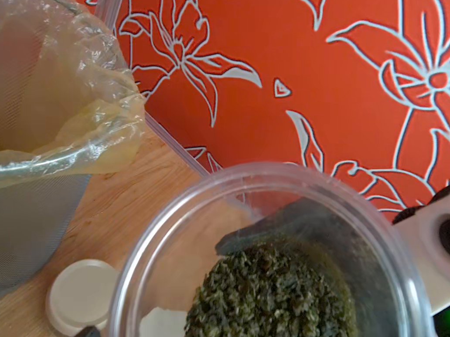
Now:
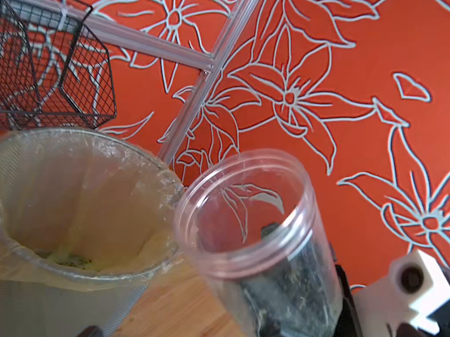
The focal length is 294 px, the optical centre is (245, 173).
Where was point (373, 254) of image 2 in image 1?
[364, 125]
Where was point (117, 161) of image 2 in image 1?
[1, 1]
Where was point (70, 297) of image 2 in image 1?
out of view
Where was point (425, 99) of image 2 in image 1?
out of view
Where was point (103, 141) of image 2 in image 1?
out of view
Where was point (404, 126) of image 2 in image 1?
out of view
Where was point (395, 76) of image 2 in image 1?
out of view
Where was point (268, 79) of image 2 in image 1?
out of view
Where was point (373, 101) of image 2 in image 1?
out of view
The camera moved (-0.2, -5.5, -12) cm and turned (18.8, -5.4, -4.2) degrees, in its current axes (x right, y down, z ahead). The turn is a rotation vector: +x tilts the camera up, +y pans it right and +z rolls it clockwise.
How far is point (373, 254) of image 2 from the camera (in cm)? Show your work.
In image 1: (364, 125)
Lens distortion: small, but non-square pixels can throw off triangulation
Estimated depth ≈ 67.7 cm
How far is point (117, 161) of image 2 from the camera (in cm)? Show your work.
In image 1: (1, 1)
Lens distortion: small, but non-square pixels can throw off triangulation
Estimated depth ≈ 49.6 cm
